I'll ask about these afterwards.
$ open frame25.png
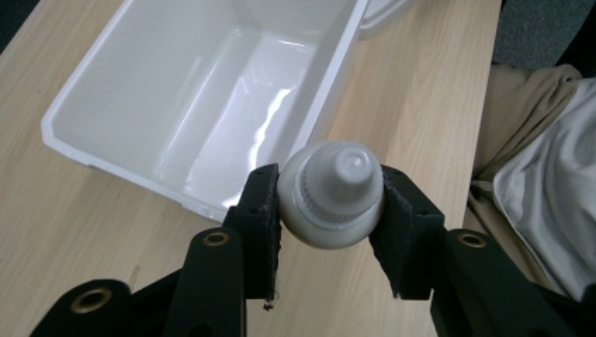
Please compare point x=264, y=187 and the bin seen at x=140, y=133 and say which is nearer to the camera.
Point x=264, y=187
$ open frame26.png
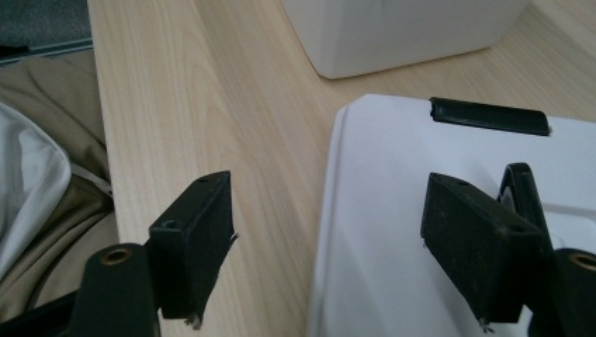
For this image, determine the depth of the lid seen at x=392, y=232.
14.6 cm
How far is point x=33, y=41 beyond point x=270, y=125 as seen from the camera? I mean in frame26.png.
88.1 cm
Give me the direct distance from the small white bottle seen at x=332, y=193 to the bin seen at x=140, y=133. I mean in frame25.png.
27.9 cm
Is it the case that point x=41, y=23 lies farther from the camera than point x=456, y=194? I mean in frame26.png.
Yes
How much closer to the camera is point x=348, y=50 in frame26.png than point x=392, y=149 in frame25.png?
12.0 cm
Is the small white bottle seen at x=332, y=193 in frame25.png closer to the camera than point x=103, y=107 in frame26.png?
Yes
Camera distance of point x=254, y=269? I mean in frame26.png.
16.2 cm
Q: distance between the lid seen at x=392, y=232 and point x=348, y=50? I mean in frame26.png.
11.9 cm
